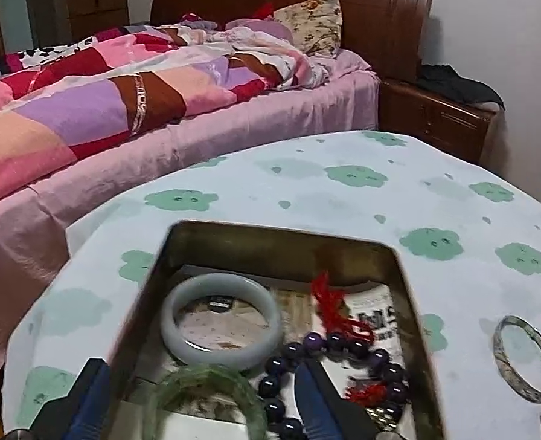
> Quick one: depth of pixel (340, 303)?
Estimated at 0.243 m.
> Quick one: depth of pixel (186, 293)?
Estimated at 0.224 m.
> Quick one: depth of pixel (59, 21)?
Estimated at 2.530 m.
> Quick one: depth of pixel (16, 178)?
Estimated at 0.627 m.
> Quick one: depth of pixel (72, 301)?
Estimated at 0.222 m.
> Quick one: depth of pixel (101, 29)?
Estimated at 2.854 m.
